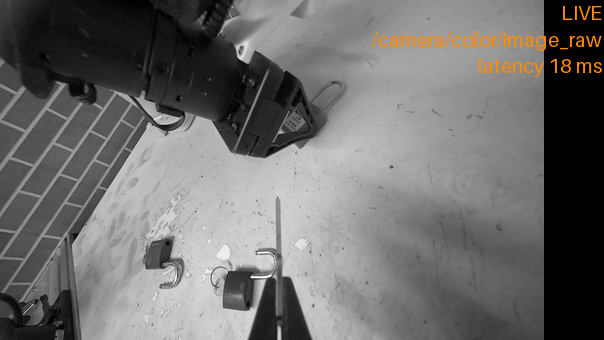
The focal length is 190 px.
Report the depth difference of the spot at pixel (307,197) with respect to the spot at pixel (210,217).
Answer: -0.064 metres
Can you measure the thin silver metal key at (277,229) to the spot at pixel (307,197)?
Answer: 0.044 metres
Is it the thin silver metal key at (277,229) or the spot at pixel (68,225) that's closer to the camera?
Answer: The thin silver metal key at (277,229)
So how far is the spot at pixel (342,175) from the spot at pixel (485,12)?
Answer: 0.199 metres
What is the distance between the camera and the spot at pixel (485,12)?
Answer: 0.184 metres
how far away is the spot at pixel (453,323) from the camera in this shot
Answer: 0.118 metres
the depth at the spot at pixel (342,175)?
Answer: 0.193 metres
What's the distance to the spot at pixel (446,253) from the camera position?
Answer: 0.131 metres
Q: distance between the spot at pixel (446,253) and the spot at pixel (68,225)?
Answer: 0.803 metres
